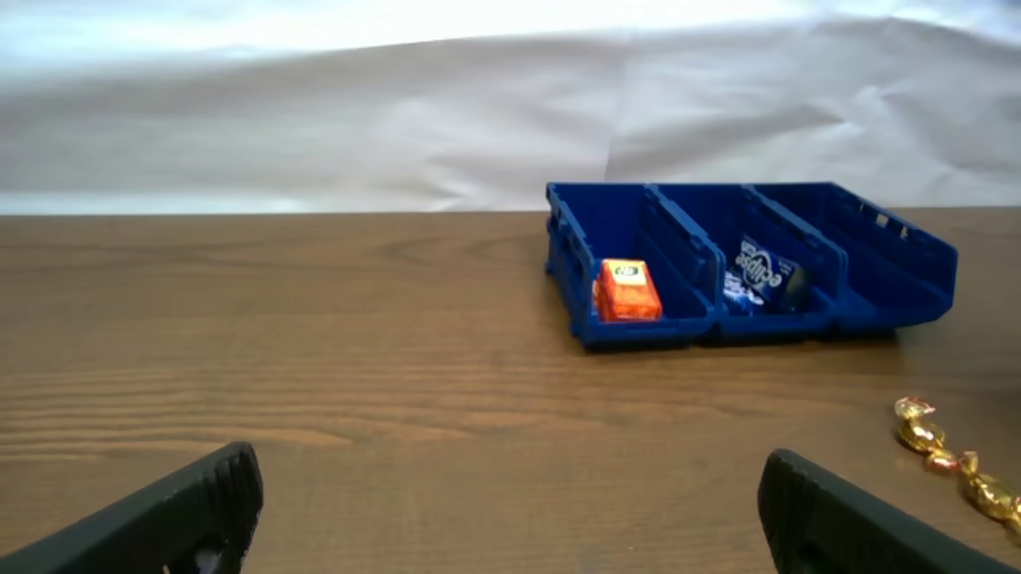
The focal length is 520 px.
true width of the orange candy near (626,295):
4.5cm
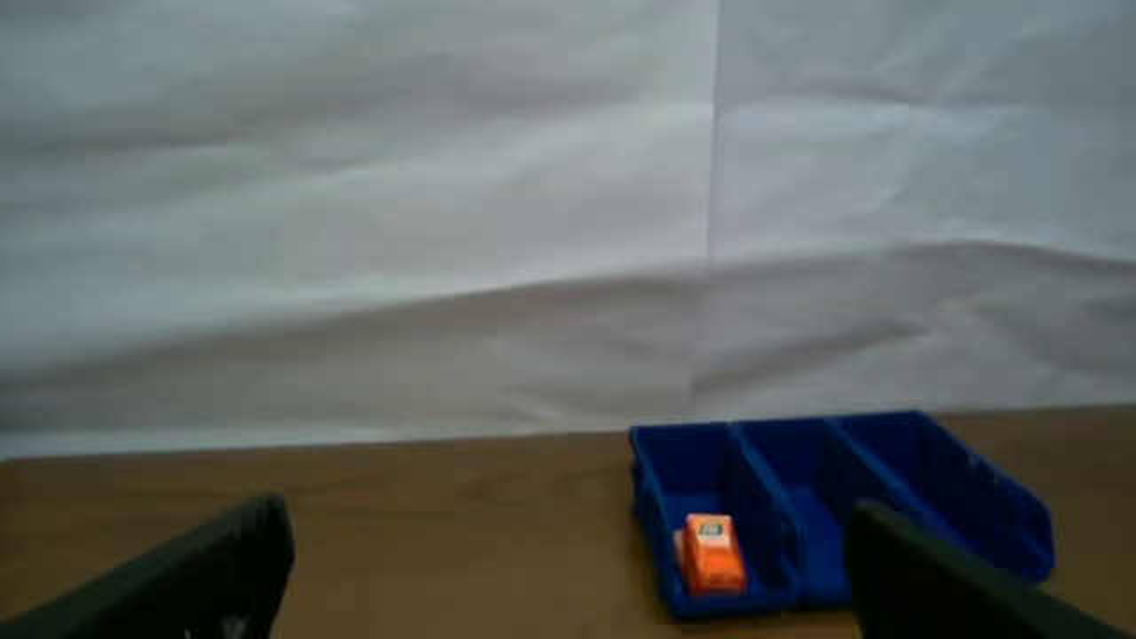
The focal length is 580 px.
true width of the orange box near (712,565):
4.6cm
